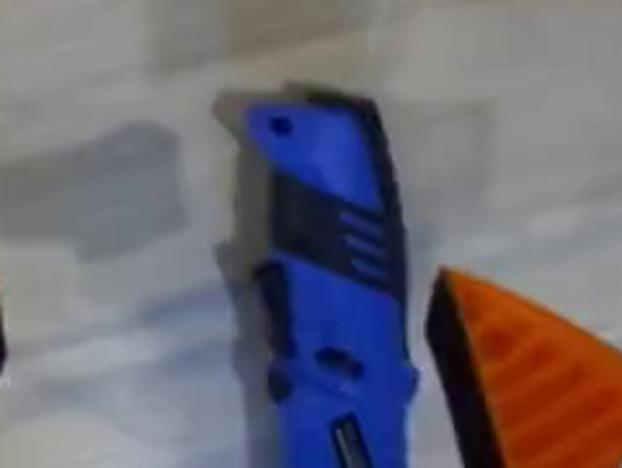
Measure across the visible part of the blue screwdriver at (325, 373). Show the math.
Actual size ≈ 4.9 cm
Opposite edges: (270, 378), (412, 366)
Size in pixels = √((412 - 270)² + (378 - 366)²) = 143 px
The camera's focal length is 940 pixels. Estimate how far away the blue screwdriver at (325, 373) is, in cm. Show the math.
Distance = focal length × actual size / size in pixels = 940 × 4.9 / 143 = 32.2 cm
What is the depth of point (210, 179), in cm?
33.7
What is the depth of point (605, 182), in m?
0.36
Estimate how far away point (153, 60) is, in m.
0.32
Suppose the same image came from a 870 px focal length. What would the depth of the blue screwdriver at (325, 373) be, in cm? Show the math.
Distance = focal length × actual size / size in pixels = 870 × 4.9 / 143 = 29.8 cm
